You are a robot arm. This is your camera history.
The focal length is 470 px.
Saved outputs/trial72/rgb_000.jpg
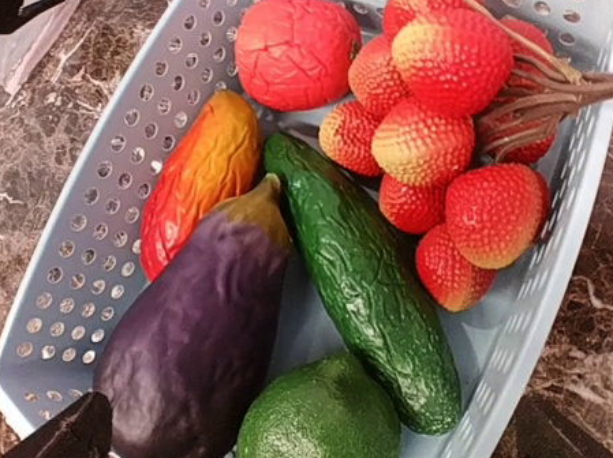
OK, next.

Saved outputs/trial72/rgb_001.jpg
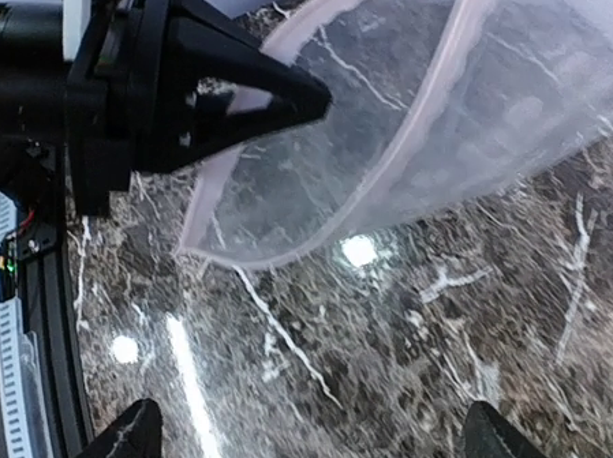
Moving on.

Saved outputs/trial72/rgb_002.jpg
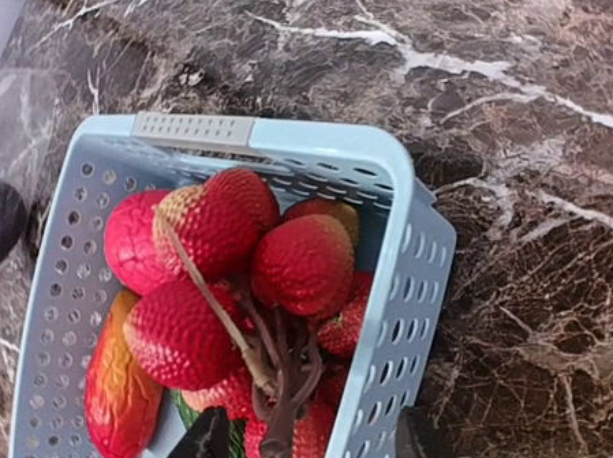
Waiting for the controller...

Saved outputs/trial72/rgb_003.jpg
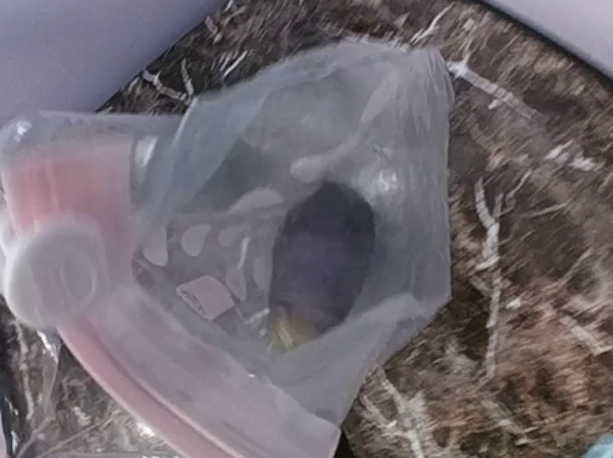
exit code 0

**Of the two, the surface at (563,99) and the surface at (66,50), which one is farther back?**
The surface at (66,50)

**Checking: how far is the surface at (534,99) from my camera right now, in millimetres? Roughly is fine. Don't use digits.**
Three hundred ninety-nine millimetres

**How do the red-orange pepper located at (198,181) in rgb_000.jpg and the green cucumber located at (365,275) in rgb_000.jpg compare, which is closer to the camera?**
The green cucumber

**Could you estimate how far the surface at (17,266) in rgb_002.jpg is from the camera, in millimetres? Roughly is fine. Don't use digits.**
Four hundred fifty-one millimetres

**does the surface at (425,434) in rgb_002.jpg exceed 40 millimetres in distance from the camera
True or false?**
True

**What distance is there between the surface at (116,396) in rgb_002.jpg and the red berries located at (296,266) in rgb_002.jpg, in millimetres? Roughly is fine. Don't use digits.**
One hundred sixty-two millimetres

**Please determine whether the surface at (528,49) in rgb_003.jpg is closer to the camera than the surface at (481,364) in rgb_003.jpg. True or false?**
False

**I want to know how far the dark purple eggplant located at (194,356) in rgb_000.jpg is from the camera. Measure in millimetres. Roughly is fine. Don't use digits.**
One hundred seventy-nine millimetres

